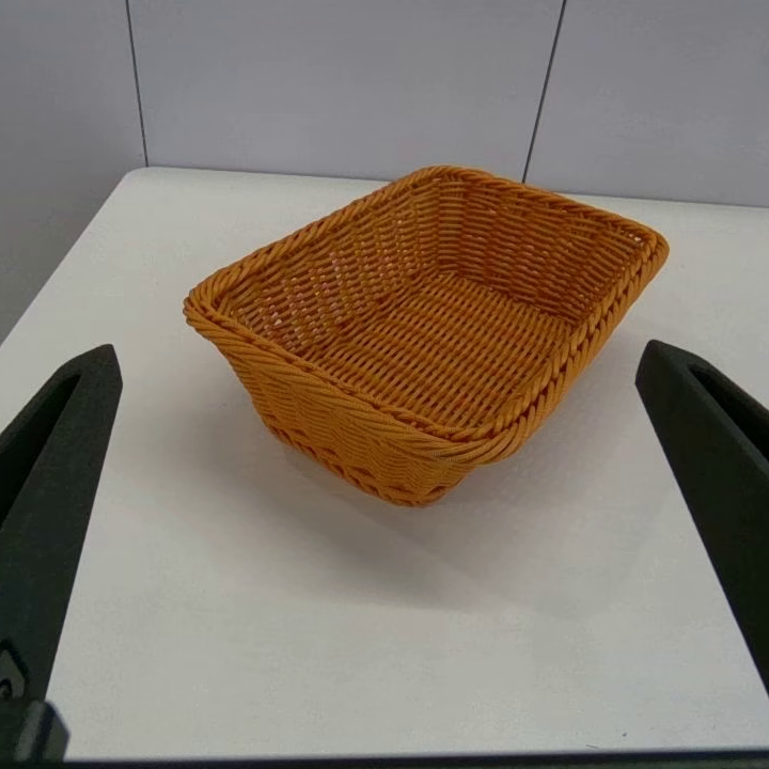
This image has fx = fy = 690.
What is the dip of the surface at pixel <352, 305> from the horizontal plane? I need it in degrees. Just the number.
74
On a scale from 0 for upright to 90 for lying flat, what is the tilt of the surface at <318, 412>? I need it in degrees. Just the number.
18
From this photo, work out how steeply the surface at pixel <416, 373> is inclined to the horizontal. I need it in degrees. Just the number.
0
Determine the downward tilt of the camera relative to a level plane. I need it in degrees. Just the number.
39
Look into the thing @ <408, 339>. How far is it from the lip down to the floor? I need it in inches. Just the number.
3
